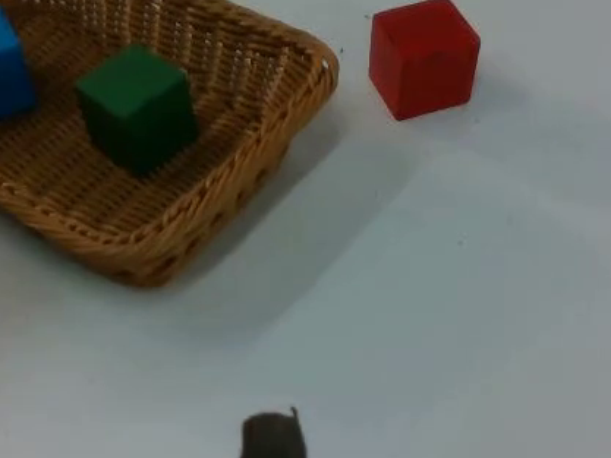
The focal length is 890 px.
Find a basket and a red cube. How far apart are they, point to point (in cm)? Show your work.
Basket: at (157, 259), depth: about 46.1 cm
Red cube: at (422, 56), depth: about 52.3 cm
Offset in the image plane: about 19.2 cm
Depth offset = 52.3 - 46.1 = 6.2 cm
Straight-line distance = sqrt(offset in the image plane^2 + depth offset^2) = sqrt(19.2^2 + 6.2^2) = 20.2 cm
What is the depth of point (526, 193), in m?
0.510
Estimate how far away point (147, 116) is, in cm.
50.4
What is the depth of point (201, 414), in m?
0.436
